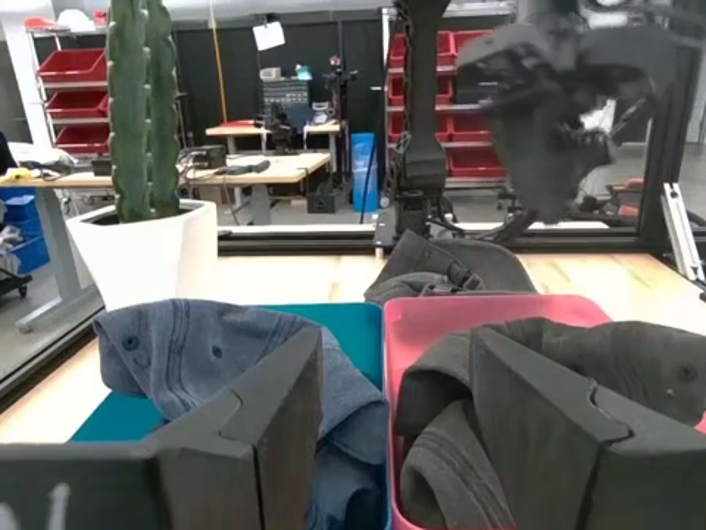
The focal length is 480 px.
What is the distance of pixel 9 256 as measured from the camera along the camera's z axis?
3.108 m

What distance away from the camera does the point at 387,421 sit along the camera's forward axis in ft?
0.812

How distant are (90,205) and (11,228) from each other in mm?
640

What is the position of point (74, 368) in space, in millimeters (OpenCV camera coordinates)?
(-281, 105, 478)

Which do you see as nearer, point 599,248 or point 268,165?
point 599,248

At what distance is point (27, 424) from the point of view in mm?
400

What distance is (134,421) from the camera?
0.315 meters

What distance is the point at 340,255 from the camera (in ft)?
2.602

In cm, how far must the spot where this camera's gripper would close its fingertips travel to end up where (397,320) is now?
31.7

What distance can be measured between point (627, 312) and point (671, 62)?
1.013 ft

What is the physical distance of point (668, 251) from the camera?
0.706 meters

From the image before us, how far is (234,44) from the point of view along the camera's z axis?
4899mm

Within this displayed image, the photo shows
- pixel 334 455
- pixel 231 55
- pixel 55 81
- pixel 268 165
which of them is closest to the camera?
pixel 334 455

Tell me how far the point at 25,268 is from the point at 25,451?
12.873 feet

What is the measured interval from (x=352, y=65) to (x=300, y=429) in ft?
16.372

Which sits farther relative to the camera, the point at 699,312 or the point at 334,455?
the point at 699,312

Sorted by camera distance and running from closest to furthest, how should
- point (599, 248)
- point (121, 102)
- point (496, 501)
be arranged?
1. point (496, 501)
2. point (121, 102)
3. point (599, 248)

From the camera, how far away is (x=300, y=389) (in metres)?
0.081

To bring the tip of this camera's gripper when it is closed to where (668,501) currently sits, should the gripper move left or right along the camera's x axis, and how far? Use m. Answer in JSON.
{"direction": "right", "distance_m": 0.021}

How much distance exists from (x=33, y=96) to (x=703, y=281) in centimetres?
518.2

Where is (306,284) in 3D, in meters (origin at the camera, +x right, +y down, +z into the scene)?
(-0.066, 0.028, 0.678)

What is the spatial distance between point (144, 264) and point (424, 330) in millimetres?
280

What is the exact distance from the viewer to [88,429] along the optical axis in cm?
29.1

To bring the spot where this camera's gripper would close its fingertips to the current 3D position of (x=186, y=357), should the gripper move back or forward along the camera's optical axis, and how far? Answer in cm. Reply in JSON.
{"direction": "forward", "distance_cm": 19.0}

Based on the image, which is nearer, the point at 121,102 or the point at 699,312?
the point at 121,102

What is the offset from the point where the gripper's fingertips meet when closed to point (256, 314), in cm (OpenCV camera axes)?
(-7.7, 1.4, 21.9)

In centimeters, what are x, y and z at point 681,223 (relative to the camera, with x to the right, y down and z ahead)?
(46.6, -5.9, 66.6)
